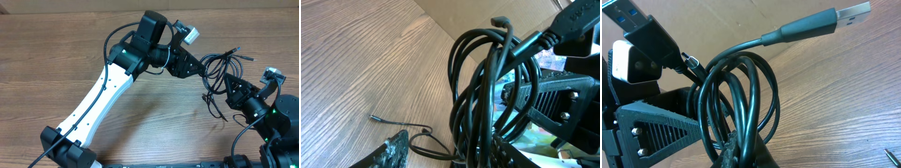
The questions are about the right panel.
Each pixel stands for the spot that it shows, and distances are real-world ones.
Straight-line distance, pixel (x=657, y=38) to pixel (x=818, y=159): 0.421 meters.
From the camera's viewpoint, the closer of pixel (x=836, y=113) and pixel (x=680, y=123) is pixel (x=680, y=123).
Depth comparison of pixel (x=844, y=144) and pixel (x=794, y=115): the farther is pixel (x=794, y=115).
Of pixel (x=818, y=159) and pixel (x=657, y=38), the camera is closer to pixel (x=657, y=38).
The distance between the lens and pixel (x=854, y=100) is 0.384 meters.
